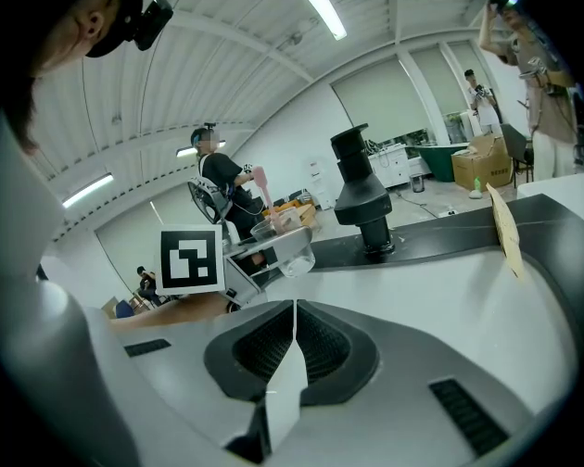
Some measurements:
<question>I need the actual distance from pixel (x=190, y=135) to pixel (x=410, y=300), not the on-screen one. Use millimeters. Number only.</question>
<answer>3366</answer>
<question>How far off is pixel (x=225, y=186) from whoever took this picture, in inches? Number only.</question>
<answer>41.5</answer>
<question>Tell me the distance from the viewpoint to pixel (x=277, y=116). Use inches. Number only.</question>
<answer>113.9</answer>
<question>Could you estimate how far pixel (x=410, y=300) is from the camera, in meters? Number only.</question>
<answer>0.121</answer>
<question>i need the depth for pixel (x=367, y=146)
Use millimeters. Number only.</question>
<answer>2121</answer>
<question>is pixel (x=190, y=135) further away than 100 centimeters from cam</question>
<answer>Yes</answer>
